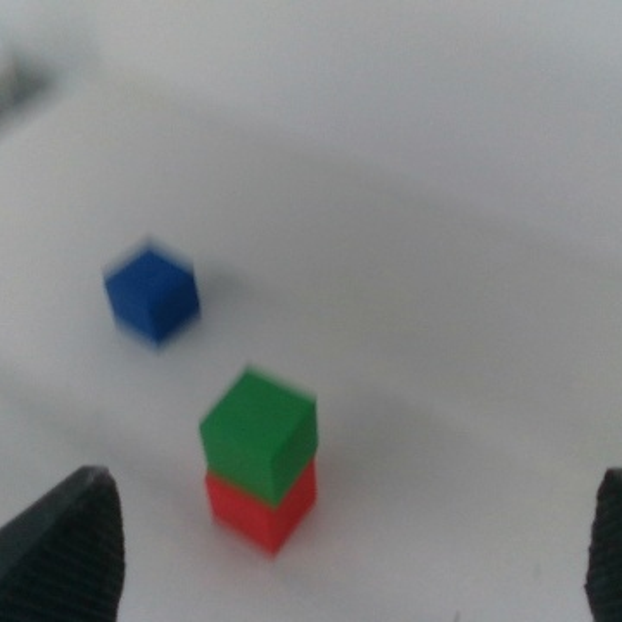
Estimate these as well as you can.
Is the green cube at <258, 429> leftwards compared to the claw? Yes
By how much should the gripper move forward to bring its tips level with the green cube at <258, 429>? About 0.291m
